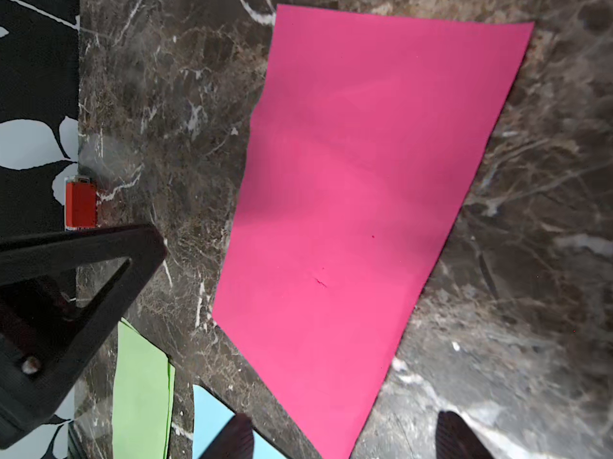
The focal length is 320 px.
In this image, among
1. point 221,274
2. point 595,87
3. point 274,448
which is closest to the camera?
point 595,87

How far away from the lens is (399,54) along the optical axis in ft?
0.476

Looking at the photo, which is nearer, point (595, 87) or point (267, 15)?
point (595, 87)

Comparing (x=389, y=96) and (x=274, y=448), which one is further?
(x=274, y=448)

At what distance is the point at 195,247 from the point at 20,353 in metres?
0.162

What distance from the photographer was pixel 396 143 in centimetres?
14.5

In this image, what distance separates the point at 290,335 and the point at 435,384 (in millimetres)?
92

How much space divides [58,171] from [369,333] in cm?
63.6

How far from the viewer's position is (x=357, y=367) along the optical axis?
161 mm

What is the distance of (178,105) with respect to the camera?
1.003 feet

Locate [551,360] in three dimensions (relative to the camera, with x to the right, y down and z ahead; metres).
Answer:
(0.084, 0.042, 0.101)

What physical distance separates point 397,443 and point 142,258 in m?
0.143

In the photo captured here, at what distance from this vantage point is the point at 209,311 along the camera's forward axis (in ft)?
0.877

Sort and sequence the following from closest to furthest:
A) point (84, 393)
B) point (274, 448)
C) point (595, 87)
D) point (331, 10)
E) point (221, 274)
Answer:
point (595, 87)
point (331, 10)
point (274, 448)
point (221, 274)
point (84, 393)

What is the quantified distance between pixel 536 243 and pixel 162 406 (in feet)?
1.144

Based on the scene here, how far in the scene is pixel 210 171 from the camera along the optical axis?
0.872 feet

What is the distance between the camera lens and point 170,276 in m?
0.319

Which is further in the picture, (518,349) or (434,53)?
(434,53)

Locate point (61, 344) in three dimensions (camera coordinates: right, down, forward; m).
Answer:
(-0.095, 0.042, 0.137)

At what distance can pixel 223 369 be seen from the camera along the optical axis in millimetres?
252

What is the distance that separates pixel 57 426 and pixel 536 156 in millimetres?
818

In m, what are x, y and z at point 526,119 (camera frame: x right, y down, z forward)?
(0.078, -0.036, 0.108)

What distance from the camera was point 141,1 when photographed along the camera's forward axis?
36.9 cm
